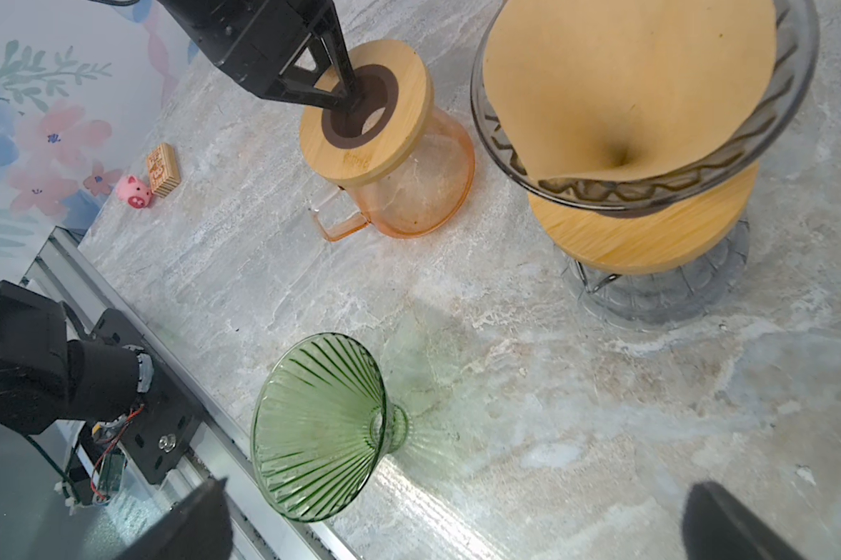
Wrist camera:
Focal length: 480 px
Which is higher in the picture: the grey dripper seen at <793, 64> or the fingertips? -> the grey dripper seen at <793, 64>
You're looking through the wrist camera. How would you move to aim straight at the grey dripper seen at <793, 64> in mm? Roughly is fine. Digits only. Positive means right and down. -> [100, -66]
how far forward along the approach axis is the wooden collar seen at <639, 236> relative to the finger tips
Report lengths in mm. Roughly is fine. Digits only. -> 119
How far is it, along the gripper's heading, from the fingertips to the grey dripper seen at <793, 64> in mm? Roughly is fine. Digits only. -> 84
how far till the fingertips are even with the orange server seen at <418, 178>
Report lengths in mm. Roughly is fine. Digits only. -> 247
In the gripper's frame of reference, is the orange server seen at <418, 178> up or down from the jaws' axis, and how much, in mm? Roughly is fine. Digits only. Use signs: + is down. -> 29
